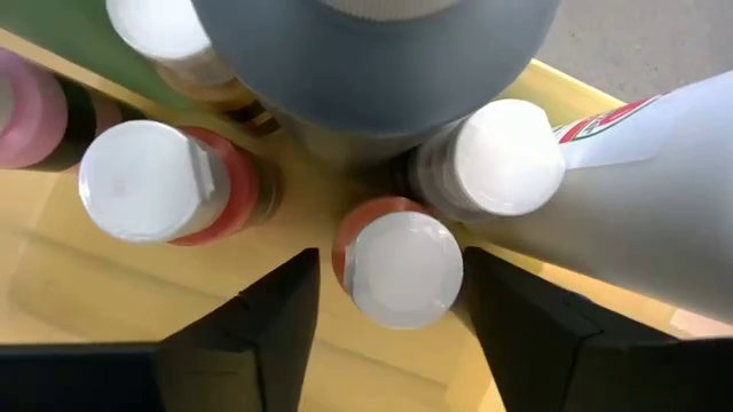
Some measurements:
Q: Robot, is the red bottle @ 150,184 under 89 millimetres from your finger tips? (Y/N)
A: Y.
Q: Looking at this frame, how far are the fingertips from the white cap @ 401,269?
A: 2.9 centimetres.
